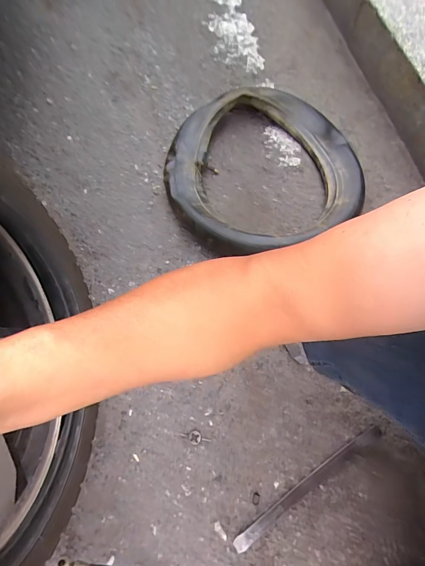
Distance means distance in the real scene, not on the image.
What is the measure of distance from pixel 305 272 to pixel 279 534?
0.47 meters

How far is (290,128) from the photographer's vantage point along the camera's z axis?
740 mm

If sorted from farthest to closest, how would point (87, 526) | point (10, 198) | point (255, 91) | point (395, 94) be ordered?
point (395, 94) > point (255, 91) > point (87, 526) > point (10, 198)

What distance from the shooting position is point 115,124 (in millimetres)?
773

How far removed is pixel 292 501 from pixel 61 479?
354 millimetres

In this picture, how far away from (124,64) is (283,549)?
42.12 inches

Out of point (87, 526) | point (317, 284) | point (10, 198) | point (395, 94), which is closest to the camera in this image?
point (317, 284)

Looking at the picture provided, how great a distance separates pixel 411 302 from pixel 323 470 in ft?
1.42

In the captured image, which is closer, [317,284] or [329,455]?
[317,284]

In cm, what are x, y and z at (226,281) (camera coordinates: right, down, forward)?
(1.0, -0.1, 24.7)

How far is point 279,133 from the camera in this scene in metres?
0.75

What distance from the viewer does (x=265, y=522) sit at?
1.632ft

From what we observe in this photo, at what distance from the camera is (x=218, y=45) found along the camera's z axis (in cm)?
85.6

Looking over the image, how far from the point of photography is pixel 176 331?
8.68 inches

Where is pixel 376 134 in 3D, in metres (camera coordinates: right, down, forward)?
(0.386, -0.348, 0.778)

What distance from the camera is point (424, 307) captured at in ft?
0.67

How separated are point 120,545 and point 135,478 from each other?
87mm

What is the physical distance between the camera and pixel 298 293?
241mm

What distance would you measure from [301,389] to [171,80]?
77.0cm

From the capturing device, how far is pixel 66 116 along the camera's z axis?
2.558 feet

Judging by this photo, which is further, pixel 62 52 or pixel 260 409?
pixel 62 52

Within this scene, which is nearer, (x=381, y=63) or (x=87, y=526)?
(x=87, y=526)

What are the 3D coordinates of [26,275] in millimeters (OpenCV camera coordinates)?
(-233, -10, 416)
